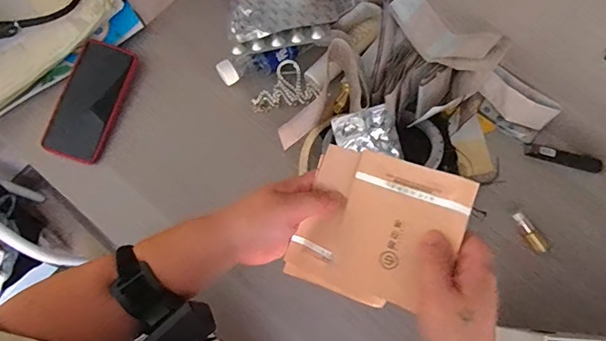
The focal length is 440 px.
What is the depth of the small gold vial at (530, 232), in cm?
56.1
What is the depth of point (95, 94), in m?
0.582
